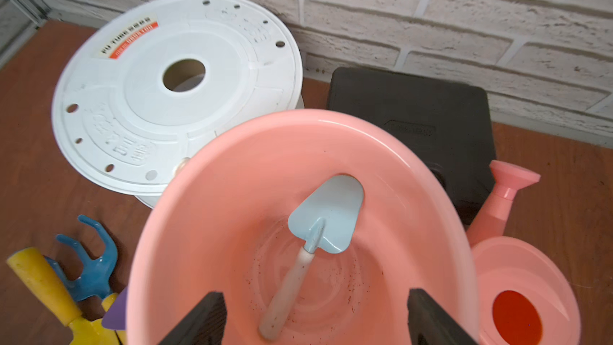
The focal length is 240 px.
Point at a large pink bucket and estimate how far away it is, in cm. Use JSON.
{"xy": [411, 228], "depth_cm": 20.5}
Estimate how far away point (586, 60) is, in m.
0.322
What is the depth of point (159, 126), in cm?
28.8
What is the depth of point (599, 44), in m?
0.304
